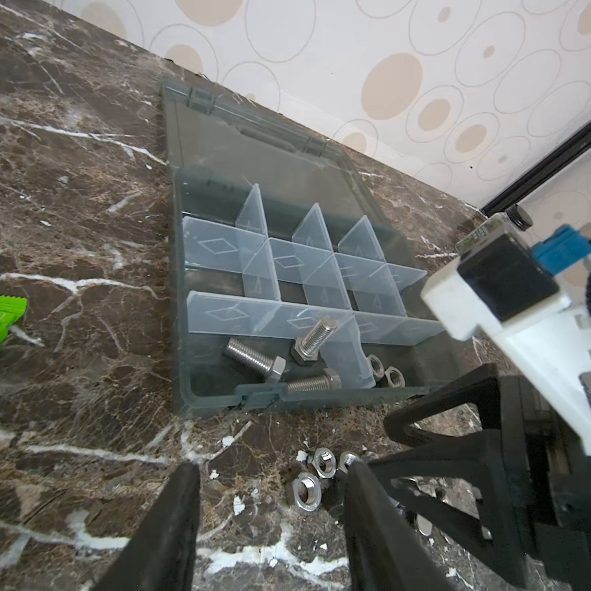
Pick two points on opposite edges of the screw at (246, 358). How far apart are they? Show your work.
Real span: about 5.0 cm
Edges: (224, 349), (282, 373)
Span in pixels = sqrt((282 - 224)^2 + (373 - 349)^2) = 63 px
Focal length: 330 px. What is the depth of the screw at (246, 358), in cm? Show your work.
Depth = focal length * real span / span in pixels = 330 * 5.0 / 63 = 26.2 cm
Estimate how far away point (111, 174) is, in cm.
31.8
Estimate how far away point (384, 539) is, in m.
0.066
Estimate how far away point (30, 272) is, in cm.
23.9
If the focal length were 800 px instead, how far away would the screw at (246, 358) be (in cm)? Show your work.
Depth = focal length * real span / span in pixels = 800 * 5.0 / 63 = 63.5 cm
